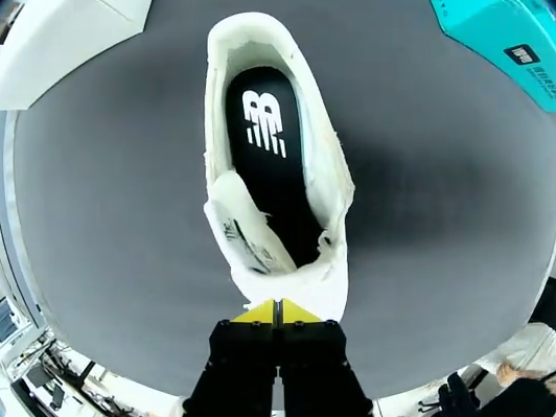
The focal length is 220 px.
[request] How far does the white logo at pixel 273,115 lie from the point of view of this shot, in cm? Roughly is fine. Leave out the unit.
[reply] 17
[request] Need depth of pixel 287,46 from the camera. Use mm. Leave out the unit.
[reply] 103
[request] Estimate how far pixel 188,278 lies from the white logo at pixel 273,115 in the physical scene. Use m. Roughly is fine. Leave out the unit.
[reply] 0.21
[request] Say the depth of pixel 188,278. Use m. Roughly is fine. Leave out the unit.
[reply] 0.24
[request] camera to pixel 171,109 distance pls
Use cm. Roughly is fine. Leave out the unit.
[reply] 20
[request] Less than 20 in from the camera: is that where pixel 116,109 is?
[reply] Yes
